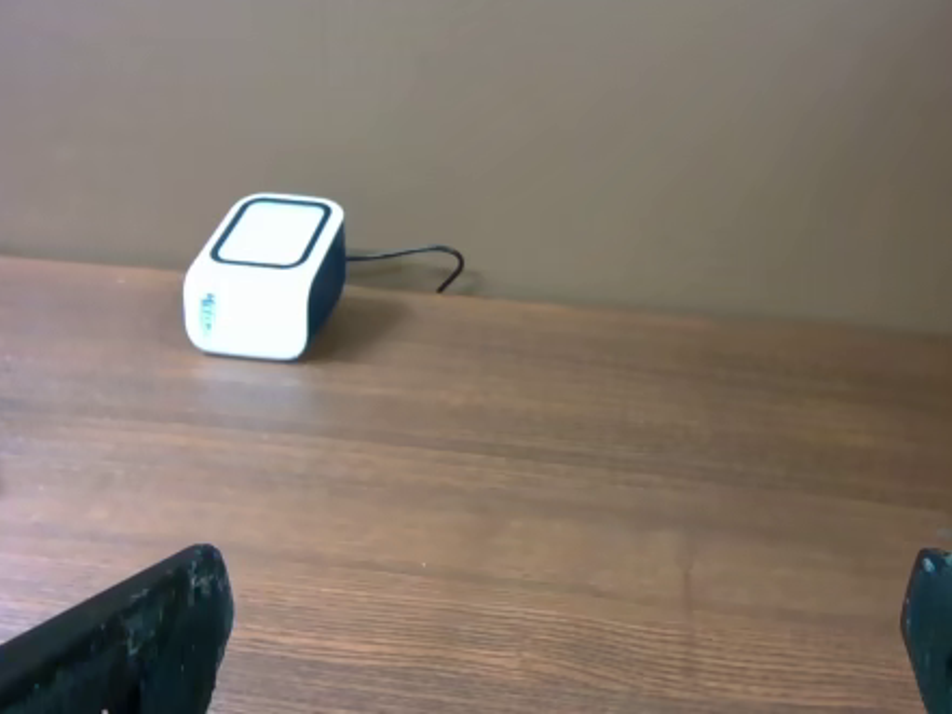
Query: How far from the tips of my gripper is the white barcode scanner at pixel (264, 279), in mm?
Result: 450
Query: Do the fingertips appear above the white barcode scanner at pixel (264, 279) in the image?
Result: no
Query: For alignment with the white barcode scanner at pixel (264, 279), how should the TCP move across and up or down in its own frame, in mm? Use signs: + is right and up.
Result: (-214, -103)
